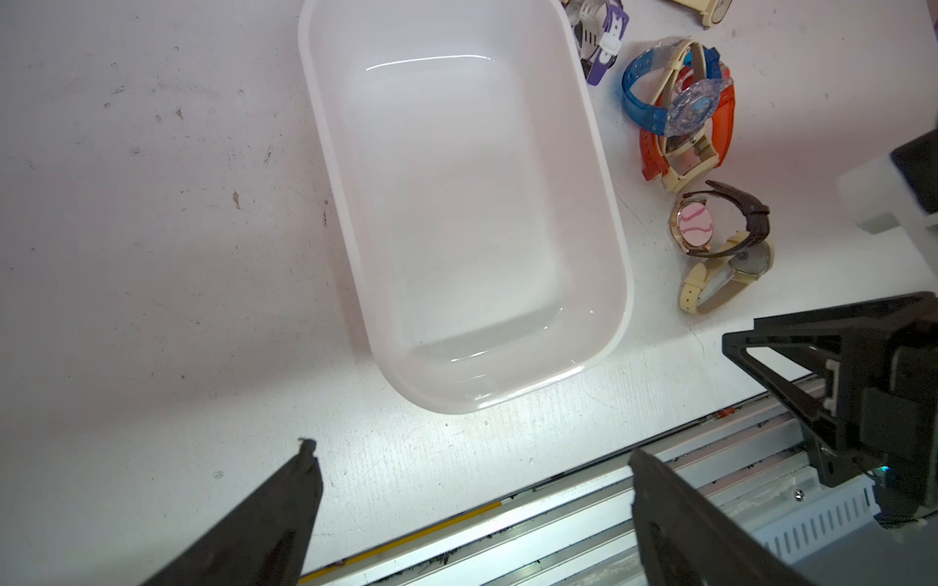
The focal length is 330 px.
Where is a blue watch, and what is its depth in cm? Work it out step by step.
Pixel: (675, 118)
Endpoints: (655, 48), (696, 130)
Apparent size = sqrt((696 - 655)^2 + (130 - 48)^2) = 92 px
Physical size ≈ 7.7 cm
Depth = focal length * physical size / apparent size = 330 * 7.7 / 92 = 27.6 cm
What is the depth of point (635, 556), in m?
0.263
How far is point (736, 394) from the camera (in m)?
0.297
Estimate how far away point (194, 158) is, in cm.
21.5
